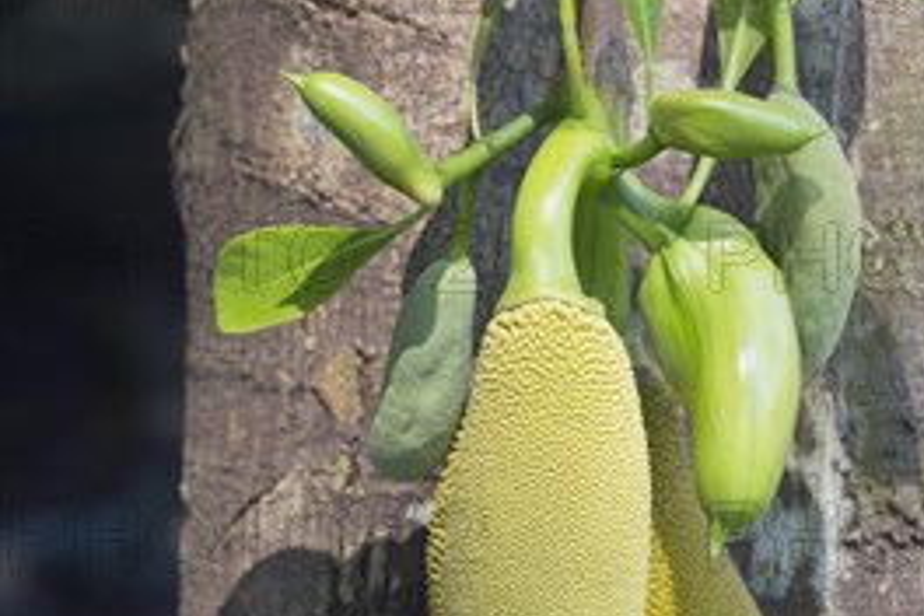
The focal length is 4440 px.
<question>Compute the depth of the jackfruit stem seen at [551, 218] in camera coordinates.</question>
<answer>Roughly 3.7 ft.</answer>
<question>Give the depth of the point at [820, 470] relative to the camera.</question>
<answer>Roughly 4.1 ft.</answer>
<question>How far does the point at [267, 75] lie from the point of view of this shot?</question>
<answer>Roughly 4.1 ft.</answer>
